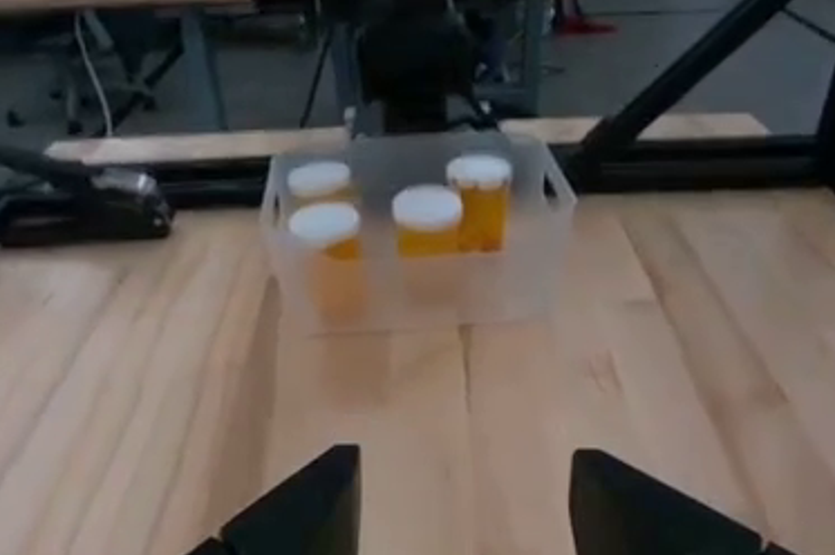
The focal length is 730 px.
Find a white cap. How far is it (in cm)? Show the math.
Pixel: (424, 202)
Endpoints: (392, 209), (462, 209)
Size in the image = 462 - 392 = 70 px
Actual size ~ 4.5 cm
Distance from the camera = focal length * actual size / size in the image = 730 * 4.5 / 70 = 46.9 cm
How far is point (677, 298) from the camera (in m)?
0.497
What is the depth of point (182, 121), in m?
3.193
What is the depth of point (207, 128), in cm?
229.4
